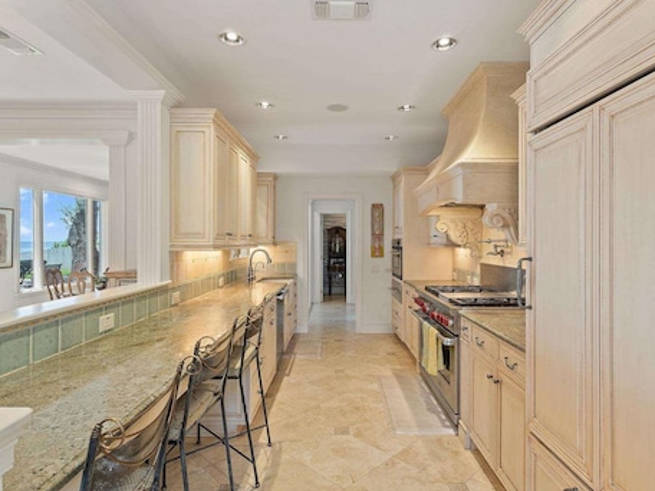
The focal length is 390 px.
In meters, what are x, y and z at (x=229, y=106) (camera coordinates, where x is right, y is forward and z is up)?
(-0.94, 3.79, 1.34)

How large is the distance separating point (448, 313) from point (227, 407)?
180 cm

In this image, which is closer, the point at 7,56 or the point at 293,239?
the point at 7,56

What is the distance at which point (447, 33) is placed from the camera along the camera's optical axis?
234 centimetres

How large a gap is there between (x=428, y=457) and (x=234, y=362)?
1.40m

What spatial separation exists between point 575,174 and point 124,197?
11.0ft

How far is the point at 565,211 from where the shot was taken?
139 cm

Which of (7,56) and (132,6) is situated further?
(7,56)

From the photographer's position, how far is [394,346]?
16.9 feet

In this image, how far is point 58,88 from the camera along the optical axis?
3.28 metres

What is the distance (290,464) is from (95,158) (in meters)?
5.34

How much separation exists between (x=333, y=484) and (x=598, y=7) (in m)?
2.51

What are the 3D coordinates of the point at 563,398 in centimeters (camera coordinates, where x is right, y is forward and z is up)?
(88, 140, -56)

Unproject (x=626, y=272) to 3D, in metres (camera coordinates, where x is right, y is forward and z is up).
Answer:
(0.87, 1.09, -0.08)

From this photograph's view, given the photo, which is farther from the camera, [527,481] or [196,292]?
[196,292]

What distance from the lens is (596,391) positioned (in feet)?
3.99

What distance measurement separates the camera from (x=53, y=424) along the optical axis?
1.18 metres

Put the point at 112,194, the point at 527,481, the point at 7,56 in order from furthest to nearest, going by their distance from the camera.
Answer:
the point at 112,194 > the point at 7,56 > the point at 527,481

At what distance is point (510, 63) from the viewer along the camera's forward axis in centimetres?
272

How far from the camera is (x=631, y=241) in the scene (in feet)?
3.52

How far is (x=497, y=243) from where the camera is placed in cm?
346

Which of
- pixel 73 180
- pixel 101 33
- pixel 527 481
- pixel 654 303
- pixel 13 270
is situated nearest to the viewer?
pixel 654 303

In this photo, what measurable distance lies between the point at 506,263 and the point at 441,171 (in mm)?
1021
